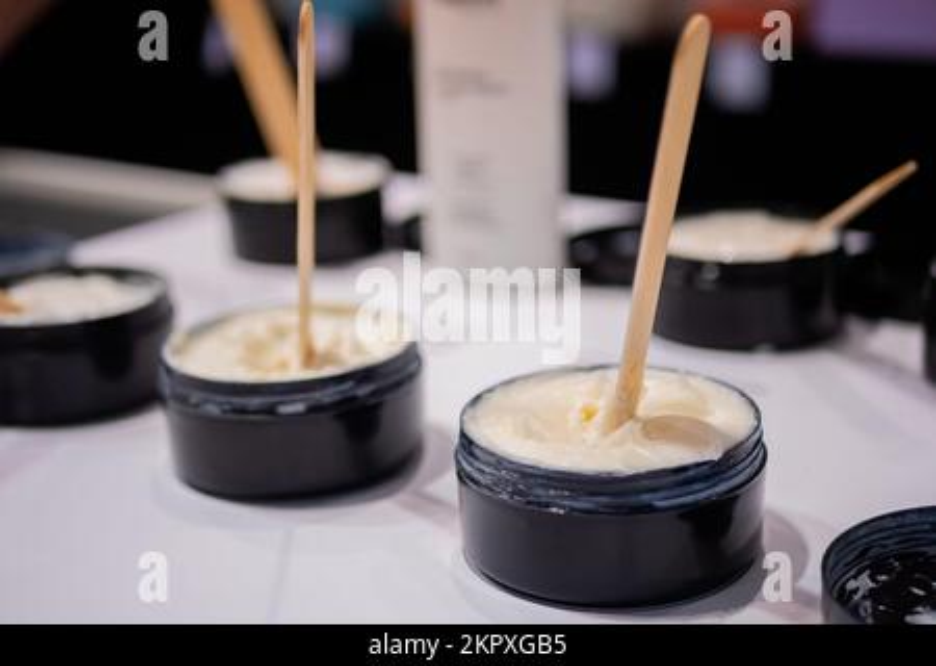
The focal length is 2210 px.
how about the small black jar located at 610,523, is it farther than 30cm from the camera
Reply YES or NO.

YES.

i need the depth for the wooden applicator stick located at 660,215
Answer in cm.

58.9

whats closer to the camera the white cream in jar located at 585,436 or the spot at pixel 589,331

white cream in jar located at 585,436

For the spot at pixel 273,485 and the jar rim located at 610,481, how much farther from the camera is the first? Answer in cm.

9.5

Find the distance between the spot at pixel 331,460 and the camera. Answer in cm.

68.3

